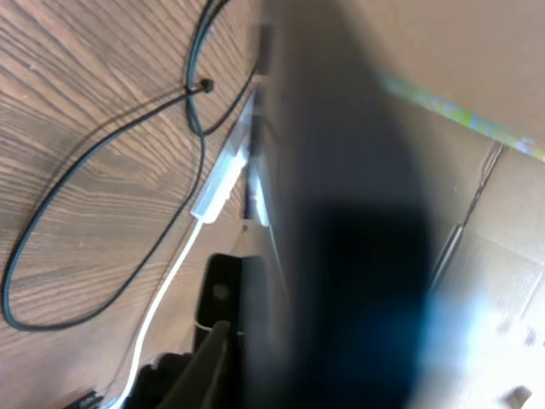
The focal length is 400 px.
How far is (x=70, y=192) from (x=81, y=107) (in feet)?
0.232

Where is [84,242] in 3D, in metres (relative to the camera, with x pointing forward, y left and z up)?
(0.355, 0.170, -0.034)

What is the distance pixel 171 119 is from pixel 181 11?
4.12 inches

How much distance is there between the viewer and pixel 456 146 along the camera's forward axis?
952mm

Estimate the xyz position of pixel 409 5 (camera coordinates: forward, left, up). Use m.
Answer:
(0.657, -0.226, 0.329)

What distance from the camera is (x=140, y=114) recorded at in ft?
1.116

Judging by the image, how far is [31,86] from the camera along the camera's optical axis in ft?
0.740

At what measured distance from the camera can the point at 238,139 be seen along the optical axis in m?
0.565

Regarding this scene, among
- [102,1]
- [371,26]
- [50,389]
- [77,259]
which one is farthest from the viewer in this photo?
[371,26]

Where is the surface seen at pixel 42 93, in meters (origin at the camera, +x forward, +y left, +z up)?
(0.235, 0.139, 0.067)

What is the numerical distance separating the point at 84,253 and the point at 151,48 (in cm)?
19.4

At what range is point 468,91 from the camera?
0.810 m

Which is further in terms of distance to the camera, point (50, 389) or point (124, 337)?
point (124, 337)

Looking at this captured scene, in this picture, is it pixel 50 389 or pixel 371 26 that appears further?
pixel 371 26

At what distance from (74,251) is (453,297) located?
844 millimetres

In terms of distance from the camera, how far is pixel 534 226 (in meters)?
0.916

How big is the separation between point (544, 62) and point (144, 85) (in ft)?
2.055

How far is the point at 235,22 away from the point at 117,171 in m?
0.202

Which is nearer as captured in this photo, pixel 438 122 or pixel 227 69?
pixel 227 69

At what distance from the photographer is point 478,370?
903mm

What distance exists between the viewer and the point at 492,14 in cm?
58.9

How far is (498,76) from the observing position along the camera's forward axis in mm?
716

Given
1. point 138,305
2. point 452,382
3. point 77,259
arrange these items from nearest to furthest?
point 77,259 → point 138,305 → point 452,382
